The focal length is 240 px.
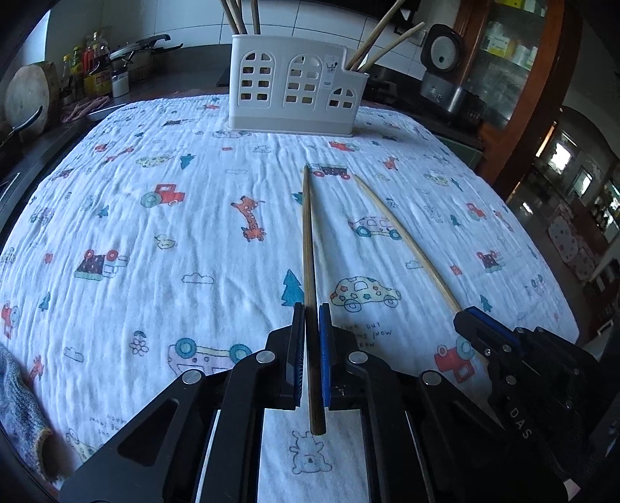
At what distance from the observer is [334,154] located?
281 mm

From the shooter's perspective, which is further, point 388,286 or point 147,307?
point 388,286

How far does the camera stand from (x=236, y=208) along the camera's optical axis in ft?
0.63

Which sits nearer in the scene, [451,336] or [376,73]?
[451,336]

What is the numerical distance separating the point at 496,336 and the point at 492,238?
0.617ft

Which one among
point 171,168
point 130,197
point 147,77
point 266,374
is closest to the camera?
point 266,374

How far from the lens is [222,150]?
0.820 ft

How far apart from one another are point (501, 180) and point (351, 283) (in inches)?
45.40

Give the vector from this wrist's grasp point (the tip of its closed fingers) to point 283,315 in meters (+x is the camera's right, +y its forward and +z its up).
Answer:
(-0.017, 0.010, -0.005)

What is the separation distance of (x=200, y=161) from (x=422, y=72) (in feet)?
4.58

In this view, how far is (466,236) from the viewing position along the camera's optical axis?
0.769 feet

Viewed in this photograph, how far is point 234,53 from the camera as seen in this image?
210 millimetres

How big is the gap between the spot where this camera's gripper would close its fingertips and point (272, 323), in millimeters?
26

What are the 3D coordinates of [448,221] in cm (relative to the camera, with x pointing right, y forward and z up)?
(15.6, 24.3, 3.3)

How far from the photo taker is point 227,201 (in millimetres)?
195

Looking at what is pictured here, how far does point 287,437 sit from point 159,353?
8.4cm

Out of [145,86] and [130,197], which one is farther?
[145,86]

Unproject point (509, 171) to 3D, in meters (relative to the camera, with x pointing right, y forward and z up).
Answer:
(0.932, 0.798, 0.370)

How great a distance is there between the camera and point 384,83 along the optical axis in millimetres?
780

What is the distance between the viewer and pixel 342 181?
0.25 m

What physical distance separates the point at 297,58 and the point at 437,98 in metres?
0.91

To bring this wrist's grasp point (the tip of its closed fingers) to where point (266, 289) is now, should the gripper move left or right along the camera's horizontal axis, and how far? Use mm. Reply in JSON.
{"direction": "left", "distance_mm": 29}

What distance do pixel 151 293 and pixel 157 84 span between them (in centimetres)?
85.9

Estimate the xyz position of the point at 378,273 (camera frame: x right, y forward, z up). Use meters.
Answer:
(0.049, 0.174, -0.017)

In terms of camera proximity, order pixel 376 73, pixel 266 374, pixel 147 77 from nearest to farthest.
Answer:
pixel 266 374
pixel 147 77
pixel 376 73

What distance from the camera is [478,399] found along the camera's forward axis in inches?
4.55

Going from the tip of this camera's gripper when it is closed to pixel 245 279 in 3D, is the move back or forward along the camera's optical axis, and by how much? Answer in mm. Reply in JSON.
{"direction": "forward", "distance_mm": 21}
